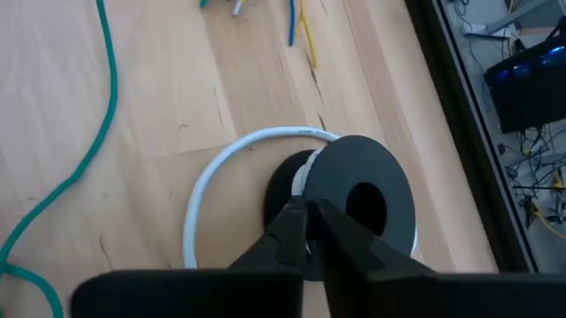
If you stretched a string from the surface at (225,102) straight to the surface at (53,26), how long would it be, in millimeters? -> 72 millimetres
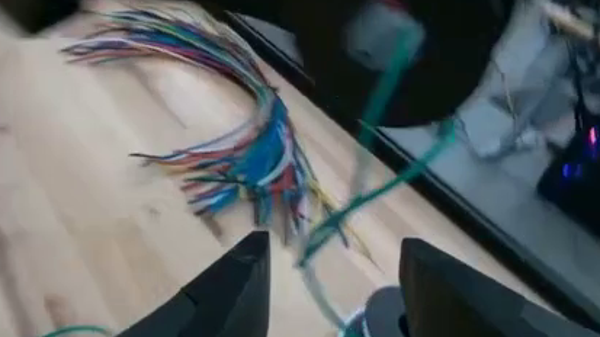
If you stretched a string from the surface at (279,265) straight to the surface at (429,19), how long would it be, in millimeters? -> 228 millimetres
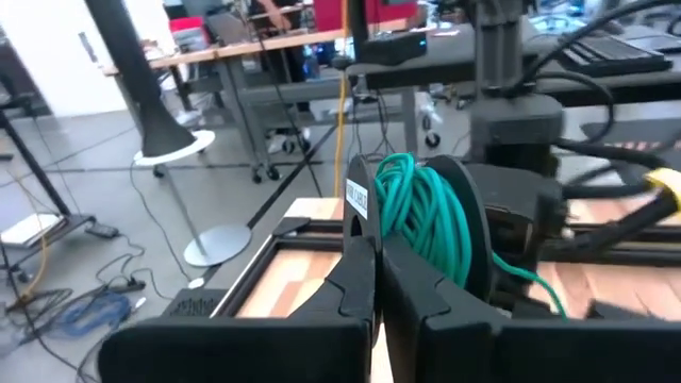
If you stretched a string from the surface at (371,306) straight to the surface at (536,161), how long would it be, in millimeters? -> 226 millimetres
